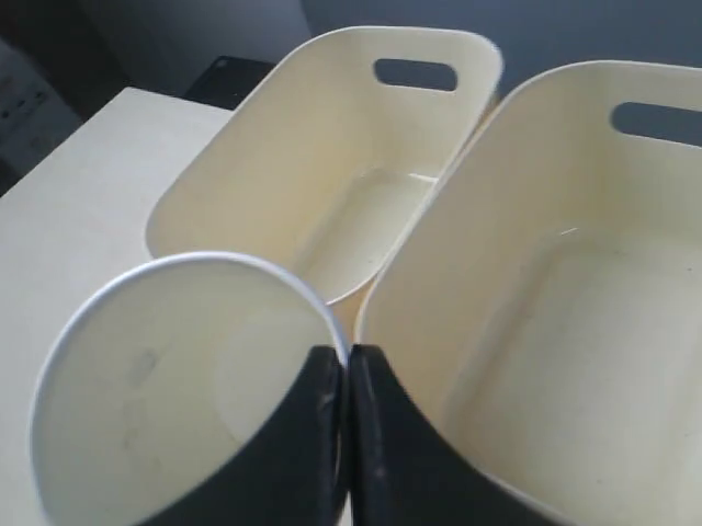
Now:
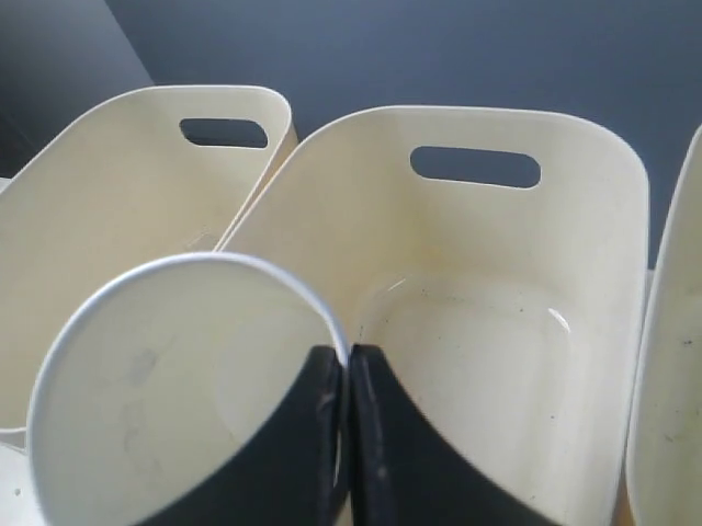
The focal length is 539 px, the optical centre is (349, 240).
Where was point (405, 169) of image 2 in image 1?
[603, 124]
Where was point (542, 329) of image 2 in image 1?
out of view
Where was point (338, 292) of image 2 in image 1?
[514, 233]
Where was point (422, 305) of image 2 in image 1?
[590, 255]
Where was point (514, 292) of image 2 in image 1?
[689, 252]
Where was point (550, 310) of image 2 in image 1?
out of view
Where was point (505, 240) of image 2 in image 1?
[692, 202]
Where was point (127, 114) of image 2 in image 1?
[329, 52]
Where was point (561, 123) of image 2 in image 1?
out of view
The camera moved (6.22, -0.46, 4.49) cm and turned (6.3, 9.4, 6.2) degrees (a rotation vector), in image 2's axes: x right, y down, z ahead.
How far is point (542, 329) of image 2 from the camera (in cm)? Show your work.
In image 1: out of view, so can't triangulate
Depth ~ 35.2 cm
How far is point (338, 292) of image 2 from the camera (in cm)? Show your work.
In image 1: (514, 233)
Lens distortion: small
Corrected for the turn = (514, 233) rotated by (-6.3, -9.4, -6.2) degrees = (423, 279)
Shift in x = 423 - 338 = 85 px
Pixels from centre = 423 - 349 = 74 px
Depth = (focal length * move right - pixels from centre * move ahead) / shift = (539 * 6.22 - 74 * 4.49) / 85 = (3352.58 - 332.26) / 85 = 3020.32 / 85 = 35.5 cm
